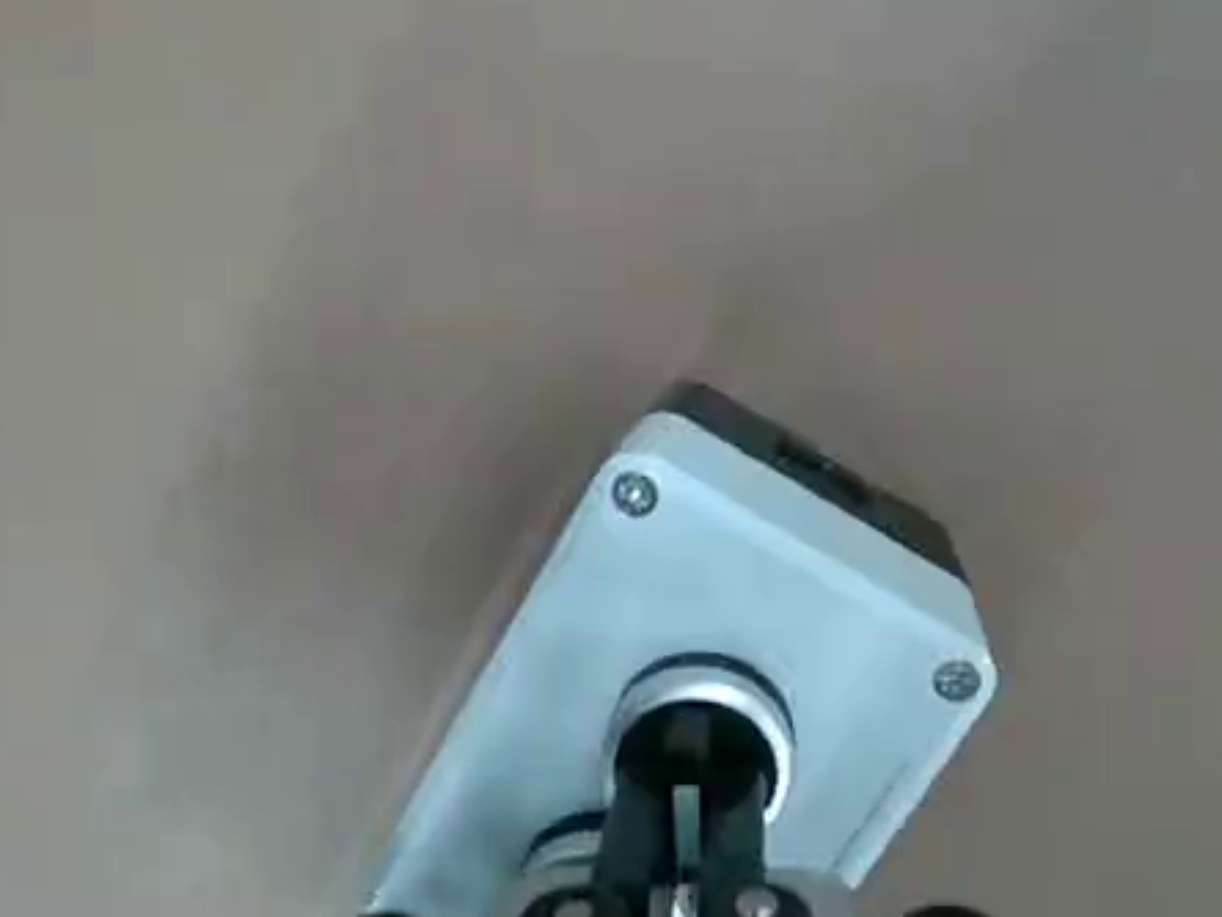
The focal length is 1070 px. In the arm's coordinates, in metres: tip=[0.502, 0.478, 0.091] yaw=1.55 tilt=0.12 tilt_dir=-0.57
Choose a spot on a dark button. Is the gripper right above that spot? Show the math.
Dark button: at (700, 733)
Spot straight below the gripper: (743, 604)
Offset right in the picture ≈ 0.001 m
Offset up in the picture ≈ 0.012 m (measured in the arm's xy plane; from this camera angle, the point appears below the landing spot)
Picture right, in the arm's axes = (cos(yaw), sin(yaw)) = (cos(1.55), sin(1.55)) = (0.021, 1.000)
Picture up, in the arm's axes = (-sin(yaw), cos(yaw)) = (-1.000, 0.021)
Move = offset right × picture right + offset up × picture up = 0.001 × (0.021, 1.000) + 0.012 × (-1.000, 0.021) = (-0.012, 0.001) m
Target = tip + move = (0.502, 0.478) + (-0.012, 0.001) = (0.490, 0.479) m
Length of the move = √((-0.012)² + 0.001²) = 0.012 m
Lined up (within 0.02 m)? 0.012 < 0.02, so yes
